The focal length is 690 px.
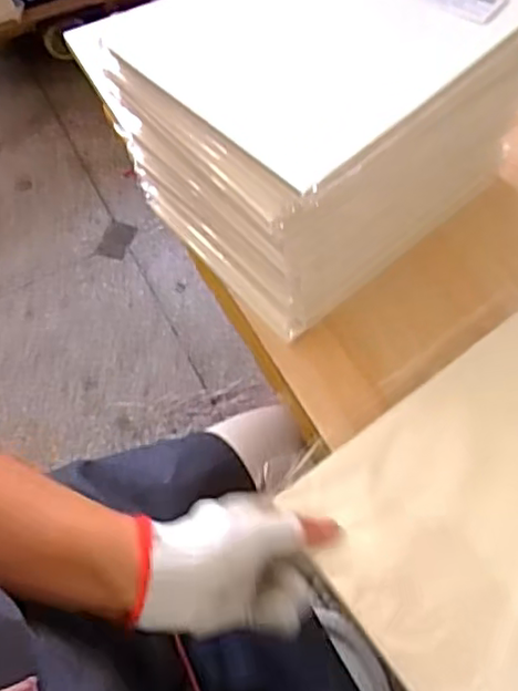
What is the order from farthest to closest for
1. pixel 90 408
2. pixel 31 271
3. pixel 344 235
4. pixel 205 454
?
pixel 31 271
pixel 90 408
pixel 205 454
pixel 344 235

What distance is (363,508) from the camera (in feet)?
1.63

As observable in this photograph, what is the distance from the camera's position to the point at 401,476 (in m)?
0.51

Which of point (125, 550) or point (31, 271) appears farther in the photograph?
point (31, 271)

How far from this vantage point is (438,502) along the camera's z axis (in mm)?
500

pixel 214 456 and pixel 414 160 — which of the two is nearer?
pixel 414 160

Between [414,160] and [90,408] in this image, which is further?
[90,408]

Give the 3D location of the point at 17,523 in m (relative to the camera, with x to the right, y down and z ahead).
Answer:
(-0.141, 0.100, 0.421)

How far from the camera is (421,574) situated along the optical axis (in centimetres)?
47.9

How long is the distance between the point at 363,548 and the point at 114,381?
40.85 inches

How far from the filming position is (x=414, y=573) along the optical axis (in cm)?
47.9

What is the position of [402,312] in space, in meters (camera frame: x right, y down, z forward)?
(0.115, -0.029, 0.557)

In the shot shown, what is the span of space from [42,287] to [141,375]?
331mm

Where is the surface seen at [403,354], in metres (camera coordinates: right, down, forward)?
(0.112, 0.004, 0.547)

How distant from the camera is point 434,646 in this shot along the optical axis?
45.8 centimetres

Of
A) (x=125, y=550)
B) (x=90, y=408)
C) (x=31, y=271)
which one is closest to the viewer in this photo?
(x=125, y=550)

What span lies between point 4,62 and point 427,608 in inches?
74.53

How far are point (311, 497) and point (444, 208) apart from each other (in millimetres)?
255

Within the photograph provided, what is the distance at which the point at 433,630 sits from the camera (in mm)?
462

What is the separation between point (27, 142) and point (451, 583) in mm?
1700

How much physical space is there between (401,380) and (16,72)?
1.74 m

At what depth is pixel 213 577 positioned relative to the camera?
1.485 feet

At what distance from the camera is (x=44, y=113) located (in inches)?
71.40
